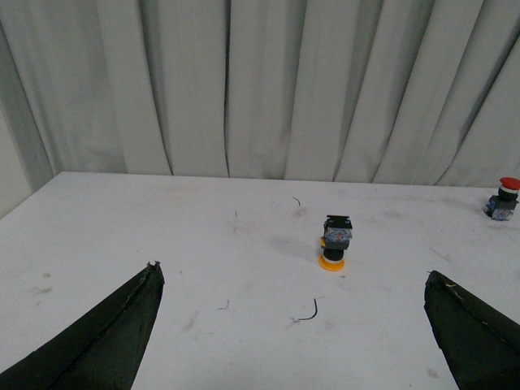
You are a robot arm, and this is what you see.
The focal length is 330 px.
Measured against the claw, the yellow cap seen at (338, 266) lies right.
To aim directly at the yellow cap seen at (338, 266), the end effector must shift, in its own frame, down.
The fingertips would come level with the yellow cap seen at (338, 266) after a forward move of 281 millimeters.
